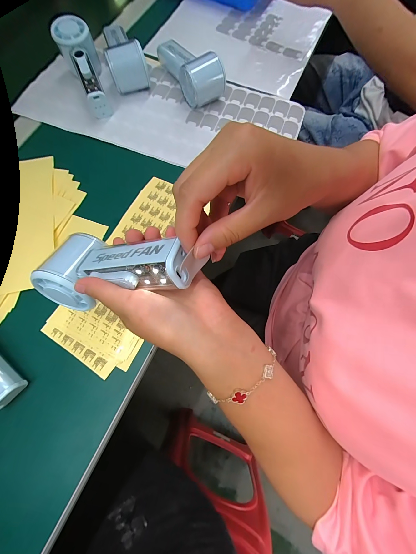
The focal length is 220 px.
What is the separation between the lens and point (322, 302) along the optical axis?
0.672 feet

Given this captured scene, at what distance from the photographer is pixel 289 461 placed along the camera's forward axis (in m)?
0.176

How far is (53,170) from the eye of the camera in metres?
0.350

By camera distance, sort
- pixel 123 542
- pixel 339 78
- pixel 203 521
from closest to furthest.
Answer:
pixel 123 542
pixel 203 521
pixel 339 78

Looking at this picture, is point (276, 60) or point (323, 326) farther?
point (276, 60)

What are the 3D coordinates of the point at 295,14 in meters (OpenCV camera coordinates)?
(0.165, -0.497, 0.423)

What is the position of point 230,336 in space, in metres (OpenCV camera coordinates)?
(0.016, 0.042, 0.158)

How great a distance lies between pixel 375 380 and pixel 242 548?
55.2cm

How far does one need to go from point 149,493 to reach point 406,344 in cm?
46.4

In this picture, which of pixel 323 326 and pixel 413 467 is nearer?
pixel 413 467

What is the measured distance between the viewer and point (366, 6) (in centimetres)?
29.4

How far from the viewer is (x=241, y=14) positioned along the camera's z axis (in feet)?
1.518

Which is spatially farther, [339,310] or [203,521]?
[203,521]

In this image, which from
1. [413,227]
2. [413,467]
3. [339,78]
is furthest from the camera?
[339,78]

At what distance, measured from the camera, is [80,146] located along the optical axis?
0.366 meters

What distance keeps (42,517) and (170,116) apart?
554 millimetres

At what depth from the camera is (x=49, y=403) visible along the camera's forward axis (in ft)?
0.861

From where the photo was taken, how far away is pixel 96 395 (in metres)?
0.262

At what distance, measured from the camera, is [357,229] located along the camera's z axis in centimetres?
19.5

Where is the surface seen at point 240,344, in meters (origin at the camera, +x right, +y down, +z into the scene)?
(0.023, 0.048, 0.160)

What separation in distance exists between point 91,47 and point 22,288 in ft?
1.367

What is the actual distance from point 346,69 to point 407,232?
2.576 ft
